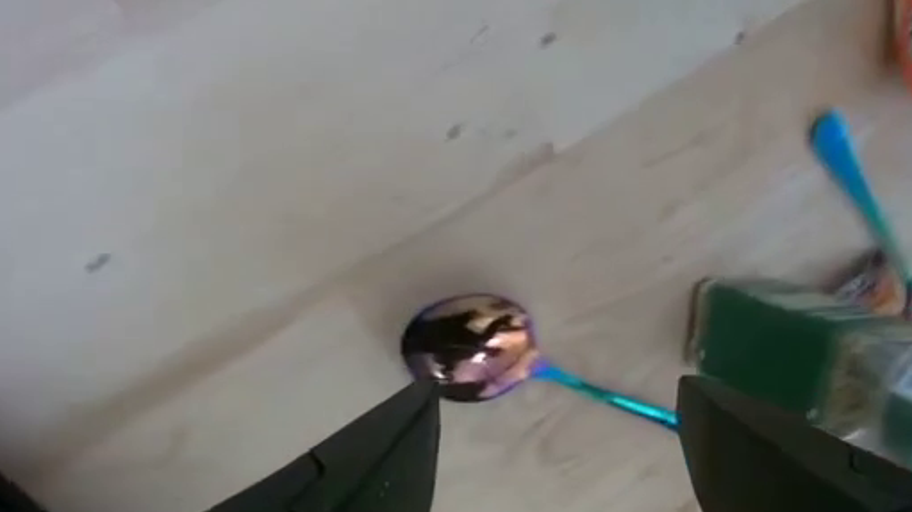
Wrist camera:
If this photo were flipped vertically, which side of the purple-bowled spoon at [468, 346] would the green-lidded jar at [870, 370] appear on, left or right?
right

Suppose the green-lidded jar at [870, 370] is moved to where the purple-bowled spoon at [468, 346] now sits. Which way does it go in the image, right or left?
left

